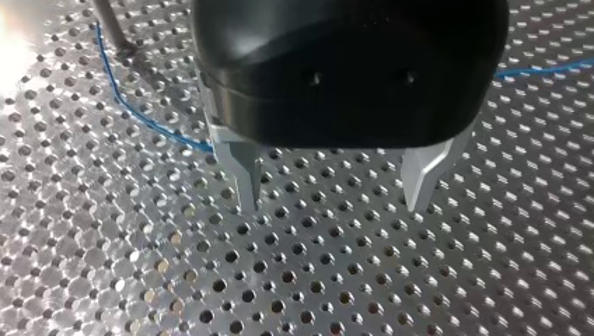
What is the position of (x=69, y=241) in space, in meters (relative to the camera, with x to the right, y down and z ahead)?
(-0.151, 0.039, 0.277)

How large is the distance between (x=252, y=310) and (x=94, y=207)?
12.6 centimetres

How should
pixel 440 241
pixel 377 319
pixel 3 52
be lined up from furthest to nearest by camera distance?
pixel 3 52 > pixel 440 241 > pixel 377 319

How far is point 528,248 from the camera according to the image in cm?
30.0

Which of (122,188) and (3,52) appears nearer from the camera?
(122,188)

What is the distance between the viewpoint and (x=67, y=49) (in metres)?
0.324

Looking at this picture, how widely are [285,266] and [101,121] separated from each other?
6.60 inches

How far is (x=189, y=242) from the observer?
28.3 centimetres

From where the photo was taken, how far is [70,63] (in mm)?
320

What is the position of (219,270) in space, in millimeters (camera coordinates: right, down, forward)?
(-54, 59, 278)

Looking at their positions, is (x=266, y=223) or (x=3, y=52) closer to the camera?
(x=266, y=223)

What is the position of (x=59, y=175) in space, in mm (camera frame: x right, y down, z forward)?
(-165, -4, 291)

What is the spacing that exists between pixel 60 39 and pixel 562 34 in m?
0.410

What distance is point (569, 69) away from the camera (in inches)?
13.91

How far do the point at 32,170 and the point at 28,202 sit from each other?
0.90 inches

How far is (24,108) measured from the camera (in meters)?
0.305

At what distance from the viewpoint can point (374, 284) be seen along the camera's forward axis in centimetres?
28.3

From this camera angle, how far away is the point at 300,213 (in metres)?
0.295

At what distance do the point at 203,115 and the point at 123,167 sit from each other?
0.067 meters

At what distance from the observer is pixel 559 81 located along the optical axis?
13.73 inches

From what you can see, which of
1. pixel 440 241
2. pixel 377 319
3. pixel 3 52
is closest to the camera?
pixel 377 319

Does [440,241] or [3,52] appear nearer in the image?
[440,241]

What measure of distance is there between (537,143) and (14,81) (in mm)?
393
